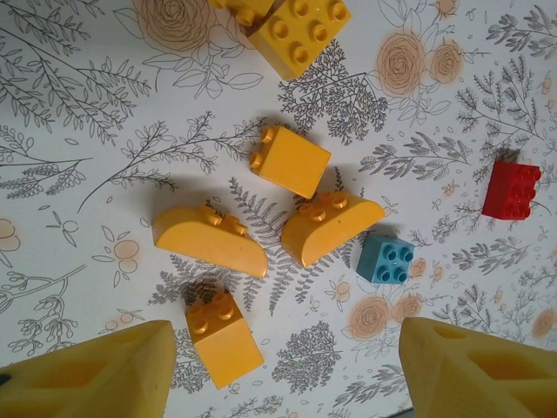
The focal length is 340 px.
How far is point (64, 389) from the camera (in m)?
0.059
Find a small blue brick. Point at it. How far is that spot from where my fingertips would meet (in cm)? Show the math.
Where the fingertips would meet: at (287, 333), depth ≈ 9.4 cm
Small blue brick: at (385, 260), depth ≈ 24.4 cm
Ahead = object depth - fingertip depth = 24.4 - 9.4 = 15.0 cm
Right of the fingertips ≈ 7.3 cm
Down from the fingertips ≈ 0.3 cm
Total distance = √(ahead² + right² + down²) = √(15.0² + 7.3² + 0.3²) = 16.7 cm
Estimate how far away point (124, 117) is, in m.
0.174
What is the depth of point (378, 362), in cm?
29.7
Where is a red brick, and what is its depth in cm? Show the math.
Location: (511, 188)
Opposite edges: (504, 220), (519, 164)
Apparent size = √((519 - 504)² + (220 - 164)²) = 58 px
Physical size ≈ 4.8 cm
Depth = focal length × physical size / apparent size = 340 × 4.8 / 58 = 28.1 cm
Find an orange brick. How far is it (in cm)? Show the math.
Location: (224, 338)
Opposite edges: (201, 302), (242, 374)
Apparent size = √((242 - 201)² + (374 - 302)²) = 83 px
Physical size ≈ 5.0 cm
Depth = focal length × physical size / apparent size = 340 × 5.0 / 83 = 20.5 cm
